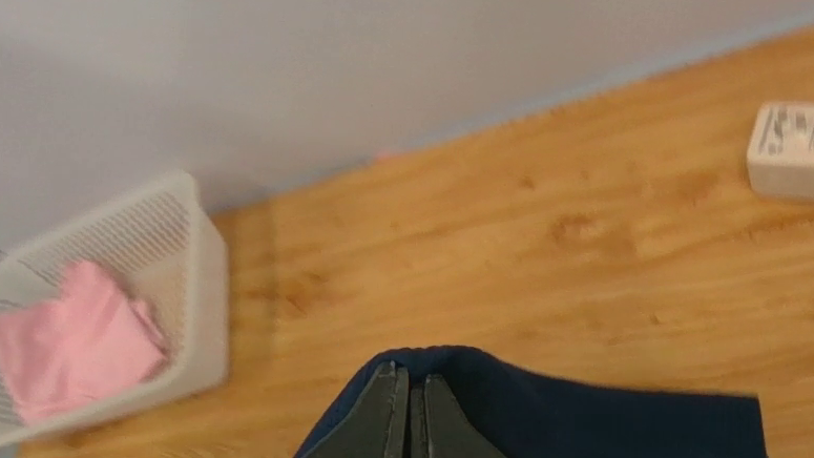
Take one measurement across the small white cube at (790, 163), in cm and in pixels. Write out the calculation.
Real size ≈ 7.8 cm
Endpoints: (789, 198), (793, 102)
Apparent size = √((793 − 789)² + (198 − 102)²) = 96 px
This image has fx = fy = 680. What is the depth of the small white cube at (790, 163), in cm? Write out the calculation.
Depth = focal length × real size / apparent size = 680 × 7.8 / 96 = 55.2 cm
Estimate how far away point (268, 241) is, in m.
0.819
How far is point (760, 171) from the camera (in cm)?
54.8
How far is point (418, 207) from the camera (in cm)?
73.9
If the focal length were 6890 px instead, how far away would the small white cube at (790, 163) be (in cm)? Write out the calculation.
Depth = focal length × real size / apparent size = 6890 × 7.8 / 96 = 559.8 cm
